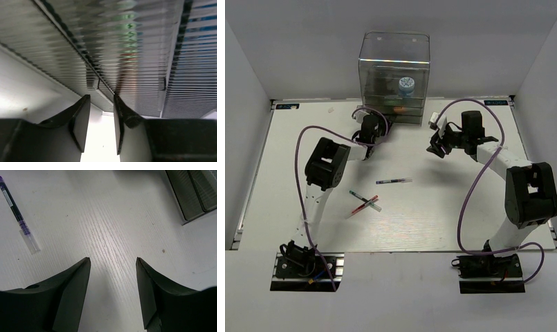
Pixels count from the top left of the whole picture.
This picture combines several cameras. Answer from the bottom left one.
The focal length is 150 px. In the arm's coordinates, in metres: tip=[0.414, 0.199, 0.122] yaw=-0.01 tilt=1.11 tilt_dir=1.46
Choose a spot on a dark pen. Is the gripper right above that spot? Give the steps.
Dark pen: pixel (16, 215)
Going straight down, the gripper lands at: (103, 267)
Error right in the image ~ -0.144 m
Error up in the image ~ 0.080 m
Image right, in the arm's axes = (cos(yaw), sin(yaw)) = (cos(-0.01), sin(-0.01)) = (1.000, -0.010)
Image up, in the arm's axes = (-sin(yaw), cos(yaw)) = (0.010, 1.000)
Move = error right * image right + error up * image up = -0.144 * (1.000, -0.010) + 0.080 * (0.010, 1.000) = (-0.143, 0.081) m
New position = tip + move = (0.414, 0.199) + (-0.143, 0.081) = (0.271, 0.280) m
Length of the move = sqrt((-0.143)**2 + 0.081**2) = 0.164 m
Lined up (within 0.02 m)? 0.164 >= 0.02, so no
